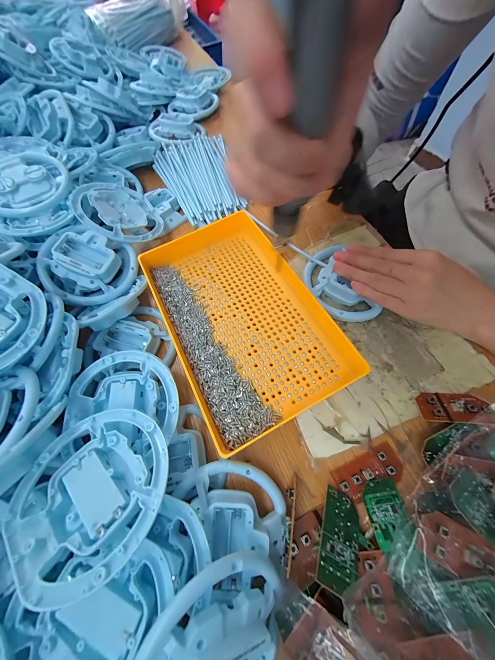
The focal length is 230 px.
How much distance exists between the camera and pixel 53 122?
0.363m

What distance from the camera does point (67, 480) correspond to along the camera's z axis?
169 millimetres

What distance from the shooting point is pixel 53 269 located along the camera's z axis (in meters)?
0.263

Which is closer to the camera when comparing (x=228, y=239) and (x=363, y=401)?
(x=363, y=401)

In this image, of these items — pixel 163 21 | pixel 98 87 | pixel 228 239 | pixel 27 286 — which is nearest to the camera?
pixel 27 286

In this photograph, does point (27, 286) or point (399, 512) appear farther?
point (27, 286)

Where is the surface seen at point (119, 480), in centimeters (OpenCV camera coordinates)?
(-9.6, 11.2, 17.3)

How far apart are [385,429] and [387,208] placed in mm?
333

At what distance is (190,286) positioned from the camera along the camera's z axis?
28.8 cm

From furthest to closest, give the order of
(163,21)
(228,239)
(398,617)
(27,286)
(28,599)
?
(163,21)
(228,239)
(27,286)
(398,617)
(28,599)

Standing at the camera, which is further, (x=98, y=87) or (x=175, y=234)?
(x=98, y=87)

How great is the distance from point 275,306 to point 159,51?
0.797 m

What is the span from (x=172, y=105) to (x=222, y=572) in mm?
705

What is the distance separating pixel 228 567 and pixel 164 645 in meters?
0.043

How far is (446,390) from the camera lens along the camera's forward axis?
0.226 meters

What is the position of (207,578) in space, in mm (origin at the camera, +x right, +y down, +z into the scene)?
(-24, 146, 137)

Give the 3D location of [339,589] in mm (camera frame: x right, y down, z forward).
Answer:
(59, 167, 149)

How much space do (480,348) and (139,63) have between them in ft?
2.852

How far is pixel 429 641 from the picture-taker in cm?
14.3

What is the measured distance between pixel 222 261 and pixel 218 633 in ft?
1.023

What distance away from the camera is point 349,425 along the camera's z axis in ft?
0.722

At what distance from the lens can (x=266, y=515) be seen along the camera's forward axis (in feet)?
0.620

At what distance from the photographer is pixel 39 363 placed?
0.706ft
